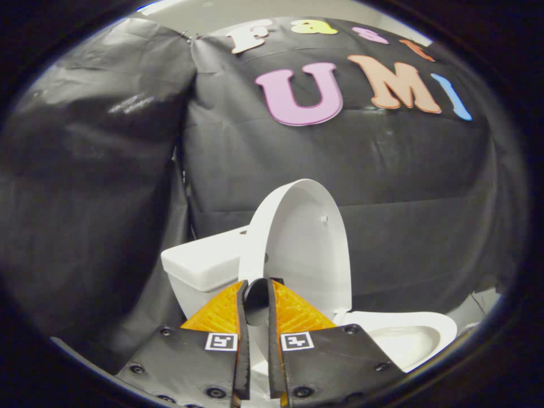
depth of point 143,126 (centimetres) ... 40.3
estimated depth of point 163,134 (centimetres) ... 50.6
point 307,77 camera range (centimetres) ... 51.6
point 415,193 depth (from camera) (centimetres) ... 48.1
range to point 147,105 (centimetres) ... 39.7
point 247,171-point 128,138 closer to camera ... point 128,138
